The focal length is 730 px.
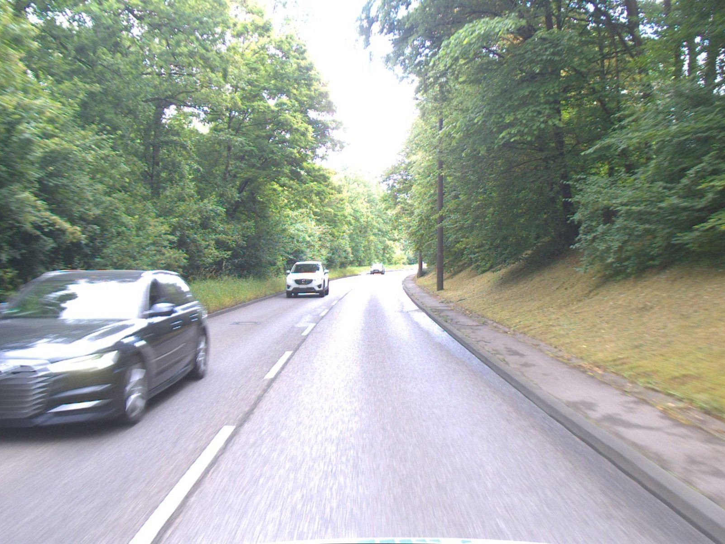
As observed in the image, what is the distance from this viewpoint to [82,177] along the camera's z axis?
16181 millimetres

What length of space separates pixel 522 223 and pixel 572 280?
6.73 metres

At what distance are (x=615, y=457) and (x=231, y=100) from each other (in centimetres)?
2291

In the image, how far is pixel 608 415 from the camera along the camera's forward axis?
7.11 m

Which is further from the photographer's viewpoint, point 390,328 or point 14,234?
point 390,328

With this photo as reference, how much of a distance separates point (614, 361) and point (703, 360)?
1.30 metres

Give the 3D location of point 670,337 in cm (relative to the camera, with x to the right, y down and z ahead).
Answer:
(443, 90, 1045)

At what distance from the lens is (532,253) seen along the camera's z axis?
31.3 m

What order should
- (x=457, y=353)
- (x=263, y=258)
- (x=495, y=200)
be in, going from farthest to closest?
(x=263, y=258), (x=495, y=200), (x=457, y=353)

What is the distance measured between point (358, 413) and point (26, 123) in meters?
8.38

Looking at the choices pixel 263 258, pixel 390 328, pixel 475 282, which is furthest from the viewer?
pixel 263 258

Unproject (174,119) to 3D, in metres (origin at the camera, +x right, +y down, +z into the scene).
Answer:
(-8.57, -6.61, 33.51)

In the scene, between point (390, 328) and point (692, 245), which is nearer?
point (692, 245)

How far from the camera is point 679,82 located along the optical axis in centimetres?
1361

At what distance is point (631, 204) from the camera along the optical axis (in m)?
16.2

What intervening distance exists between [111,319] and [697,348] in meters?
7.16

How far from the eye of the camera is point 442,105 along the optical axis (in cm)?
2896

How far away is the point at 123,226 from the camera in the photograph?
1938cm

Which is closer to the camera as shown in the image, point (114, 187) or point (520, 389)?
point (520, 389)

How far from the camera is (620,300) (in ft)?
48.2

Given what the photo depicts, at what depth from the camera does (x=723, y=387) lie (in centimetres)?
720

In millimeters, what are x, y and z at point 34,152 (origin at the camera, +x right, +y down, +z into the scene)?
(-5381, -1875, 12097)

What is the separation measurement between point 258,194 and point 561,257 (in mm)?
20206
